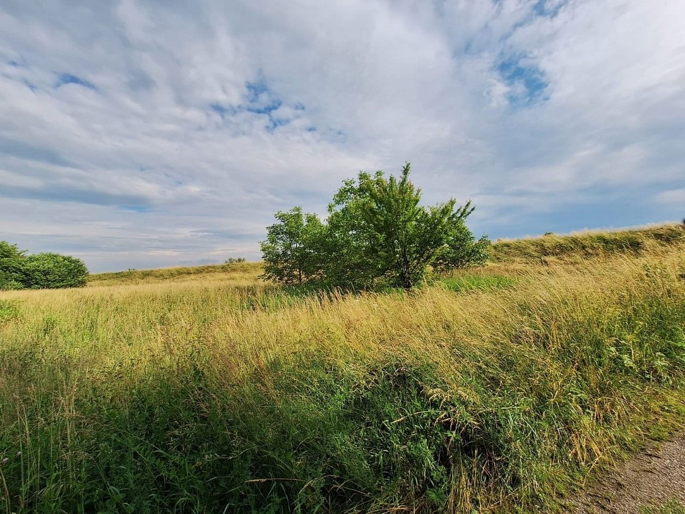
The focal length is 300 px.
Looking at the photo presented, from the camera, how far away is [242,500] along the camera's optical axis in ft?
7.91

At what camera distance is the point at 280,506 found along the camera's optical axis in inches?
90.6

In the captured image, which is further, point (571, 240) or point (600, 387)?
point (571, 240)

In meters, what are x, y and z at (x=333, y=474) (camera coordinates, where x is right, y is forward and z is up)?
(-0.07, 2.41, -1.74)

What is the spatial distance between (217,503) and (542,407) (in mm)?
3015

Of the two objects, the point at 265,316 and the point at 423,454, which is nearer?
the point at 423,454

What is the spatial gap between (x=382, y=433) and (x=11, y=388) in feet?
15.1

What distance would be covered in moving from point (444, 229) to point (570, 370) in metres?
6.89

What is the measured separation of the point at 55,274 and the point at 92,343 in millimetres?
31323

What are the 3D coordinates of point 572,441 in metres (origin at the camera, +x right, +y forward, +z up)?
(2.04, 2.67, -1.63)

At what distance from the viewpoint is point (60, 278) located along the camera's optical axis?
95.3 ft

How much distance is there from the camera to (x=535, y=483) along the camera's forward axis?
2322 millimetres

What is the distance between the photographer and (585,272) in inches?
248

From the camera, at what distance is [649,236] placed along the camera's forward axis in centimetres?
1878

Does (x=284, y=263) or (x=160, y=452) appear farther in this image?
(x=284, y=263)

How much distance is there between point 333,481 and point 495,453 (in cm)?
135

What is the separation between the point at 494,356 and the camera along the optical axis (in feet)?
11.7

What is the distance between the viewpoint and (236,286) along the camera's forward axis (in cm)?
1709

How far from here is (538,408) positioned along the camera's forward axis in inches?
115

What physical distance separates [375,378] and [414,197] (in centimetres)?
785

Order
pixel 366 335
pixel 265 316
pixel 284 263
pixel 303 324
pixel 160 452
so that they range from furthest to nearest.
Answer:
pixel 284 263
pixel 265 316
pixel 303 324
pixel 366 335
pixel 160 452

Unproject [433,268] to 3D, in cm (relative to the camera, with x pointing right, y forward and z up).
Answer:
(351, 1162, -43)

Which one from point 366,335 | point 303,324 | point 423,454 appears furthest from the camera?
point 303,324
